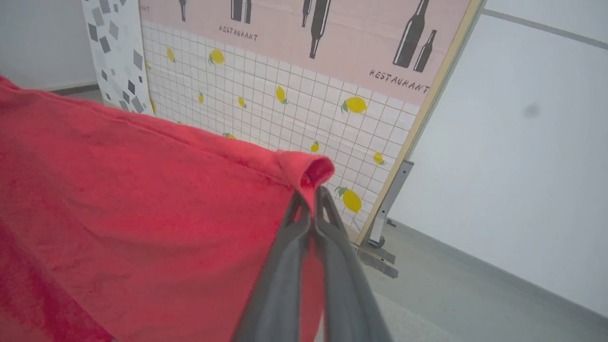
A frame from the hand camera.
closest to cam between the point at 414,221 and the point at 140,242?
The nearer to the camera, of the point at 414,221 and the point at 140,242, is the point at 140,242.

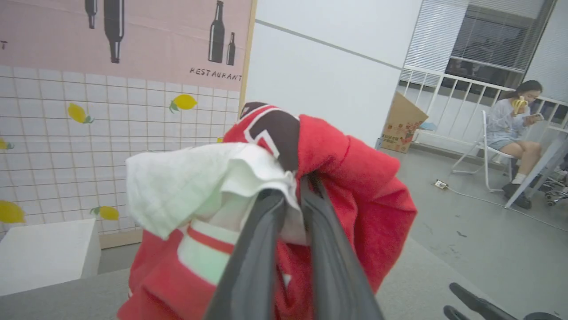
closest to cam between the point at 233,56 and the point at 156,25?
The nearer to the camera, of the point at 233,56 and the point at 156,25, is the point at 156,25.

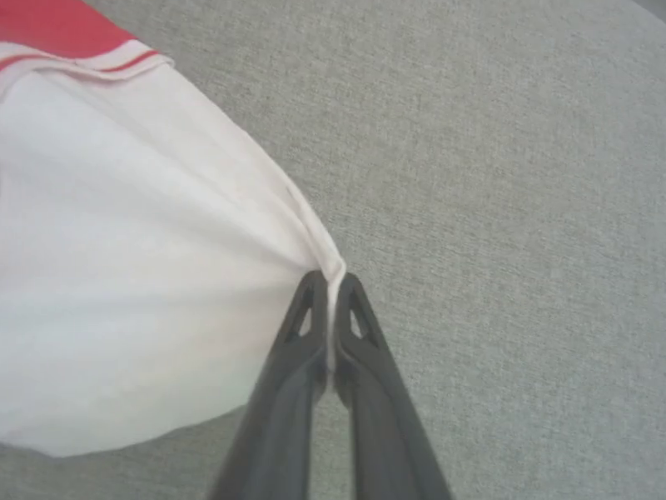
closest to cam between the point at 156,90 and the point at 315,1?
The nearer to the camera, of the point at 156,90 and the point at 315,1, is the point at 156,90.

